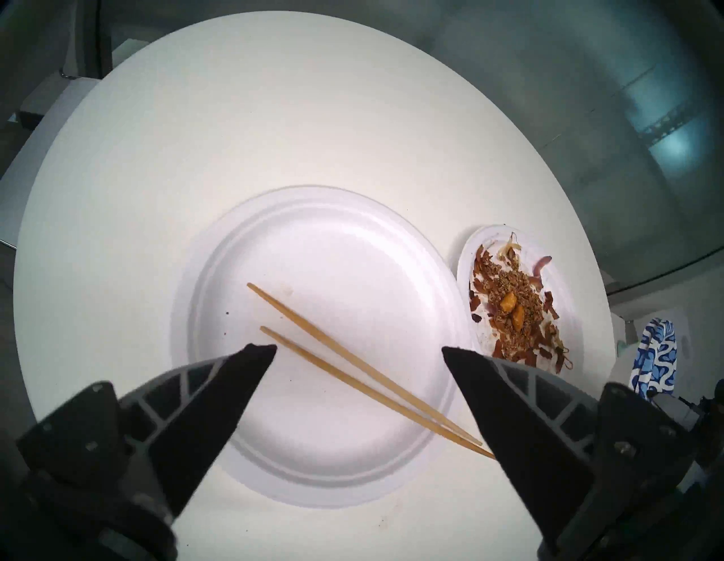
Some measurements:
[request] Relative to the point at (433,500), how far back does the food-scrap plate at (517,305) sit, in cm? Reply in plain English.
[reply] Depth difference is 10.7 cm.
[request] What distance separates the point at (493,187) from the camera, in cm? Reply in plain English.
[reply] Looks like 43.3 cm.
[request] Which one is more in the foreground, the point at (383,432) or the point at (241,408)? Reply in plain English.
[reply] The point at (241,408) is the nearer one.
[request] What is the true 3D distance from the food-scrap plate at (517,305) to the point at (383,432), in cm? Reply in plain English.
[reply] My estimate is 22.5 cm.
[request] Seen from the camera, which is farther off, the point at (110,151) or the point at (305,163)? Reply in plain English.
[reply] The point at (305,163) is further away.
